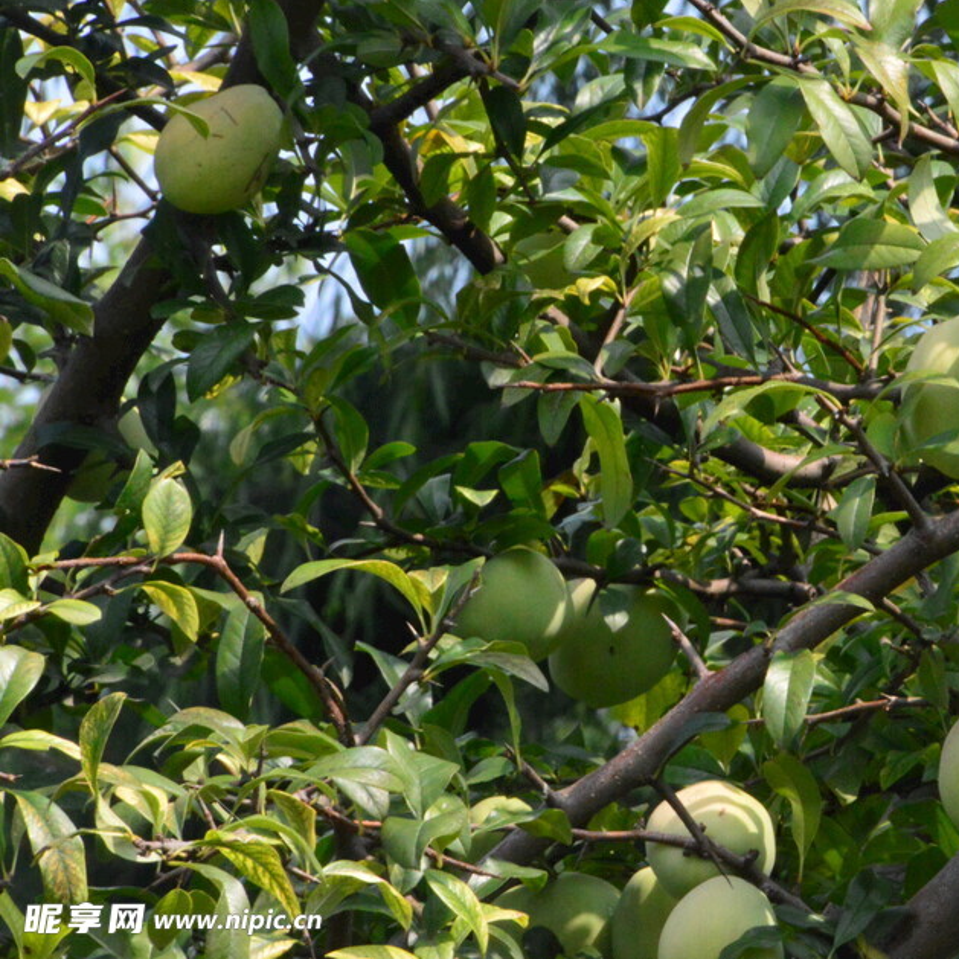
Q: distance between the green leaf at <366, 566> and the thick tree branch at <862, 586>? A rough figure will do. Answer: 0.27 m
